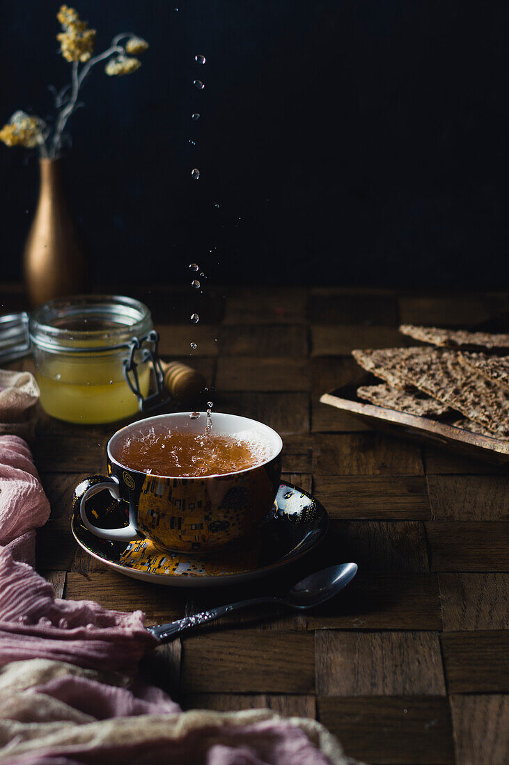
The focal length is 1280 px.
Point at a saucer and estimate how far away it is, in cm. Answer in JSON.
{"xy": [214, 566], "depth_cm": 72.7}
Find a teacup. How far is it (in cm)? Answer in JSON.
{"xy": [189, 496], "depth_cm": 71.3}
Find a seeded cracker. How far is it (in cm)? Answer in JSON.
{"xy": [402, 400], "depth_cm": 93.9}
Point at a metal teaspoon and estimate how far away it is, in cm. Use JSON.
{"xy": [292, 599], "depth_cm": 72.0}
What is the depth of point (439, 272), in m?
1.517
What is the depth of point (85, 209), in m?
1.501
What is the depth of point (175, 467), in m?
0.740
